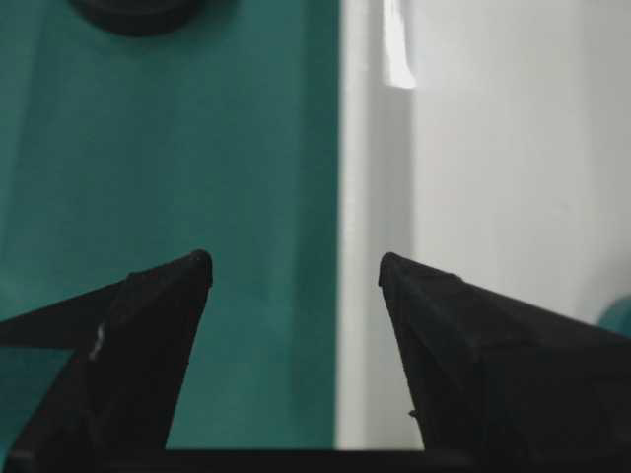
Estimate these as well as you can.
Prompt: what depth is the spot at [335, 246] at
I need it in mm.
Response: 279

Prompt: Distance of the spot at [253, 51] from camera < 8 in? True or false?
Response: false

